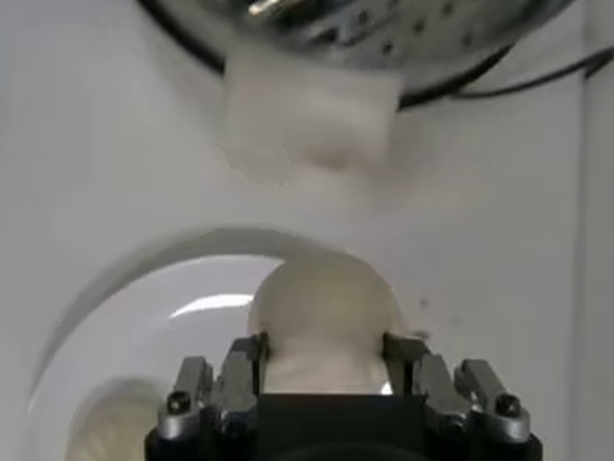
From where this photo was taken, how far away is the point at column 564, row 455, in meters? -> roughly 0.464 m
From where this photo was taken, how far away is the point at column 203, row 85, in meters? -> roughly 0.431 m
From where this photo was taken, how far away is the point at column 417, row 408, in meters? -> roughly 0.158 m
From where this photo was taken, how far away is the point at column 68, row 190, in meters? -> roughly 0.403 m
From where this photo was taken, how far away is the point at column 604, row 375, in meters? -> roughly 0.455 m
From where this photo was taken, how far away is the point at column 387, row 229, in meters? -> roughly 0.451 m
